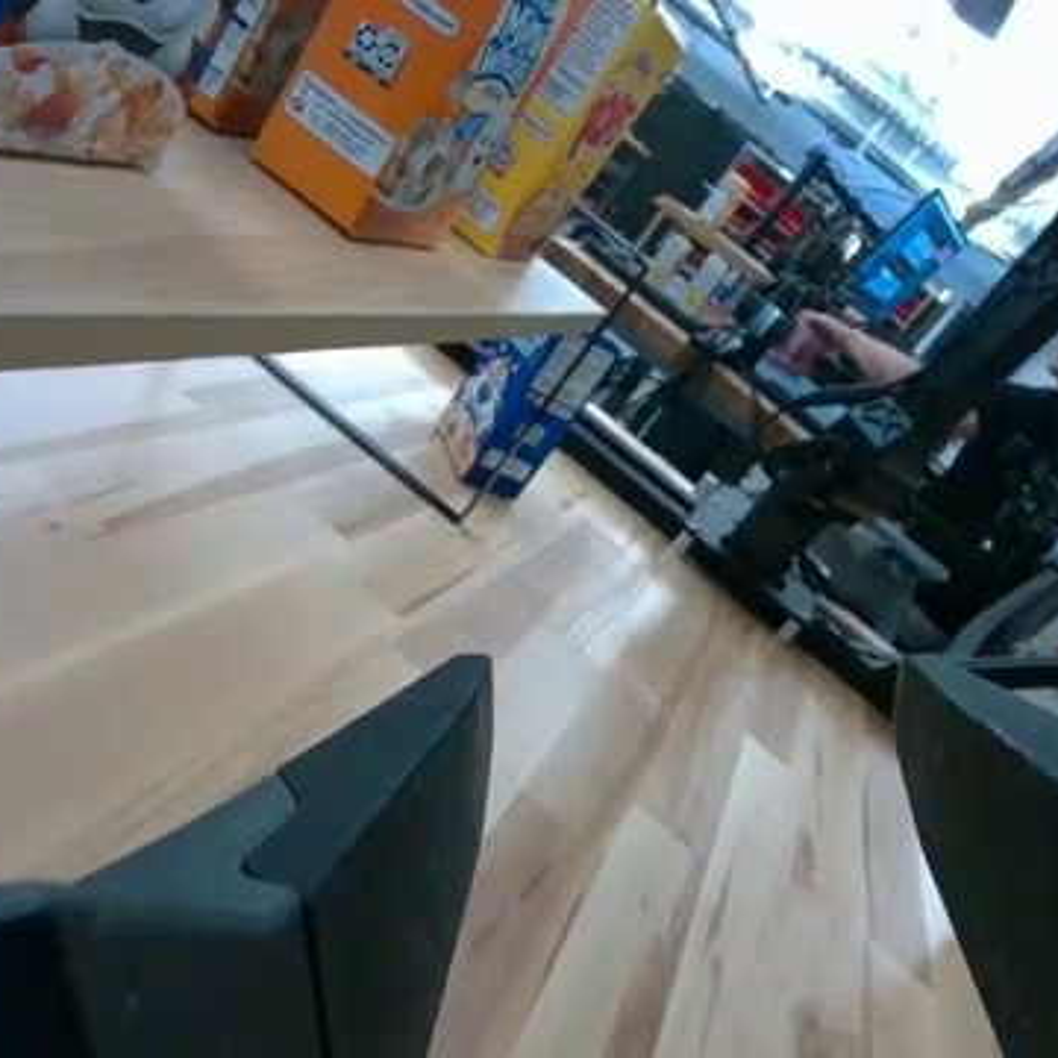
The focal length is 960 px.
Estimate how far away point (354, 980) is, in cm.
6.5
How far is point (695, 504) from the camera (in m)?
0.809
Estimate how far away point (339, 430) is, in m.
0.557
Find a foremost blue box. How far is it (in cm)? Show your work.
Location: (506, 421)
Edges: (475, 369), (565, 430)
Size in pixels = √((565 − 475)² + (430 − 369)²) = 109 px
Physical size ≈ 7.2 cm
Depth = focal length × physical size / size in pixels = 960 × 7.2 / 109 = 63.4 cm
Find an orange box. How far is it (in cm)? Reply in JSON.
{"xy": [251, 48], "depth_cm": 28.4}
